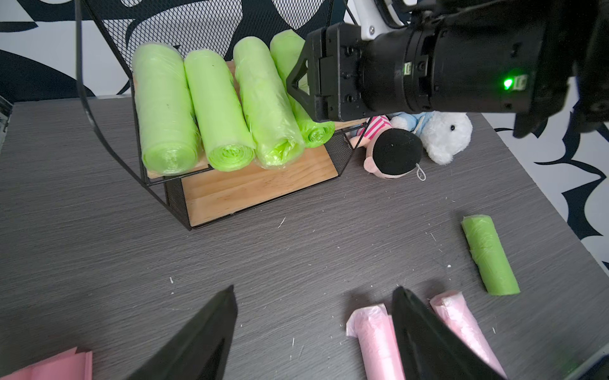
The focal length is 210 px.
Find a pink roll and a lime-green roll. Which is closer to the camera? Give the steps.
Pink roll: at (369, 323), depth ≈ 30.8 cm
Lime-green roll: at (229, 145), depth ≈ 20.3 cm
Depths: 20.3 < 30.8
Closer: lime-green roll
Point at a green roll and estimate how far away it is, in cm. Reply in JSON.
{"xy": [489, 257], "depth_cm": 39.8}
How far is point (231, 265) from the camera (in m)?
0.348
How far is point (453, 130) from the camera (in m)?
0.467
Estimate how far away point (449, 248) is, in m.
0.432
